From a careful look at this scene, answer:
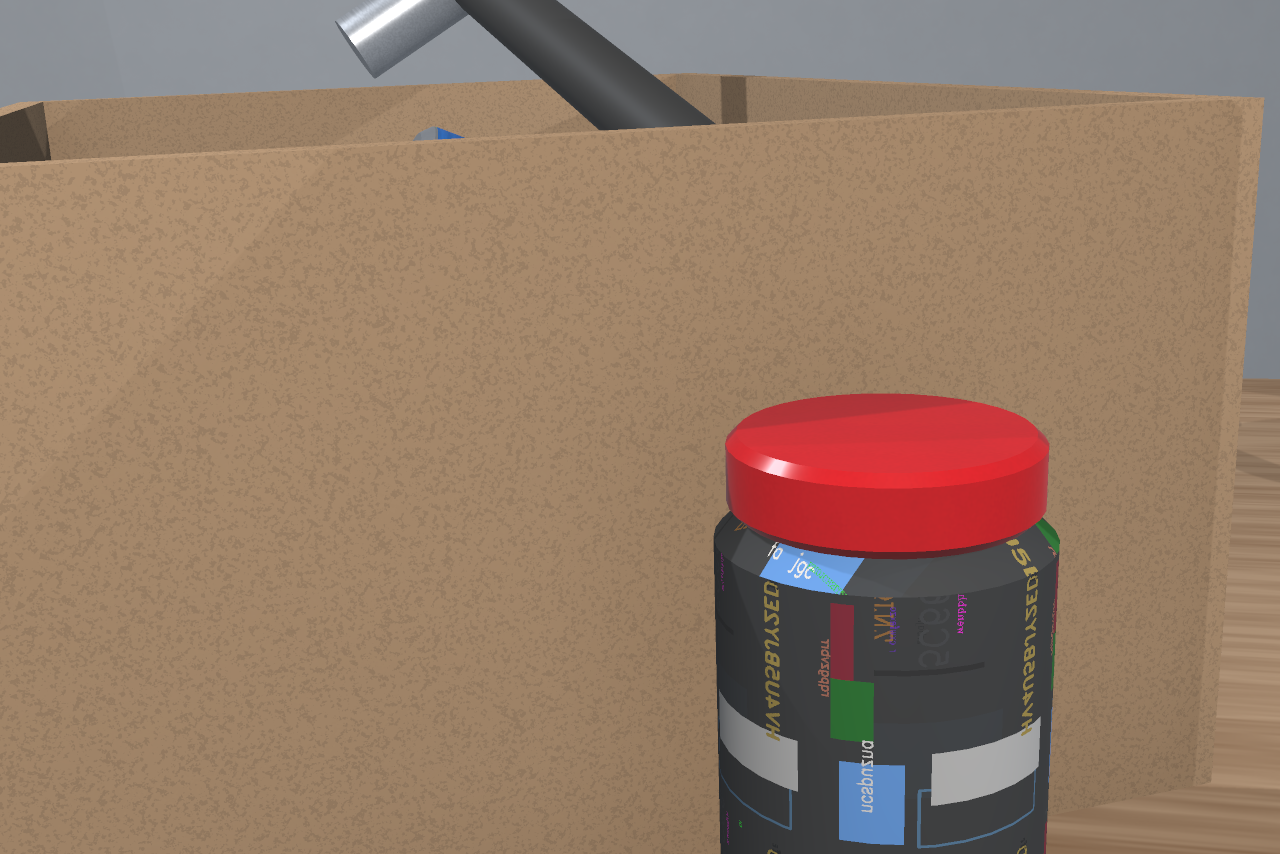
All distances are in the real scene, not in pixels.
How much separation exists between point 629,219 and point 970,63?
277.3 cm

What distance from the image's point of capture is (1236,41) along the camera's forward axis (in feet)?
9.676

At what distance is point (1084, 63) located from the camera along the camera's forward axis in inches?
114.89

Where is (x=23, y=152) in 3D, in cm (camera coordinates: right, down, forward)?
(-22.2, -9.9, 51.8)

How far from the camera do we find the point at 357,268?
27.2 centimetres

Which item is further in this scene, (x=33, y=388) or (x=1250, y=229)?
(x=1250, y=229)

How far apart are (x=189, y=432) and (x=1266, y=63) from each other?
3.124 m

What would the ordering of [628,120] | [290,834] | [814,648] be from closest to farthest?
[814,648], [290,834], [628,120]

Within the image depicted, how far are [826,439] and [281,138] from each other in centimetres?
44.4

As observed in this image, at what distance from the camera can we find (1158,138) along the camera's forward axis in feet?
1.034

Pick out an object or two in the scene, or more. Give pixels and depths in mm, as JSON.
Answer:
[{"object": "jar", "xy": [885, 629], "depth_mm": 237}]

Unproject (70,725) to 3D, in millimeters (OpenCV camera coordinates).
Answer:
(-110, 58, 277)

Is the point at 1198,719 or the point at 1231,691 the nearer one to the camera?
the point at 1198,719

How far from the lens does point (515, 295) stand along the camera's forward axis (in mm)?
282

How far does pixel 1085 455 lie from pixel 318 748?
0.597 feet

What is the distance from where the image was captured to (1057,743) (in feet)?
1.142

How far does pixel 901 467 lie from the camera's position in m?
0.238

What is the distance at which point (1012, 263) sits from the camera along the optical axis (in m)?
0.312
